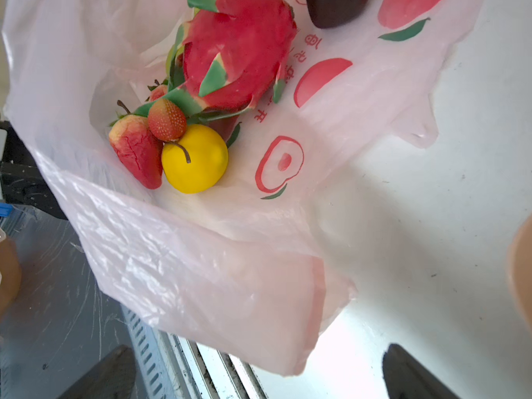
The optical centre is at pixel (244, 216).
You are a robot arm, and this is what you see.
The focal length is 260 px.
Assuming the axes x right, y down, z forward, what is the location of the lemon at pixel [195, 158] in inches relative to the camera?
(-2.2, -2.0, 10.2)

